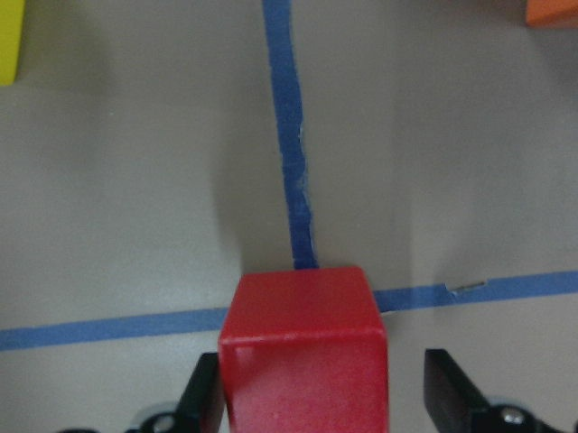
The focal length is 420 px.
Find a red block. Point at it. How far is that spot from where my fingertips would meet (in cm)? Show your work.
Where the fingertips would meet: at (321, 367), depth ≈ 16.0 cm
Red block: at (303, 343), depth ≈ 12.0 cm
Ahead = object depth - fingertip depth = 12.0 - 16.0 = -4.0 cm
Right of the fingertips ≈ -0.8 cm
Down from the fingertips ≈ -2.1 cm
Distance = √(ahead² + right² + down²) = √((-4.0)² + (-0.8)² + (-2.1)²) = 4.6 cm
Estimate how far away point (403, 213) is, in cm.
16.0
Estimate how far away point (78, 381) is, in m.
0.18
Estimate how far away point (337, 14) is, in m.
0.14
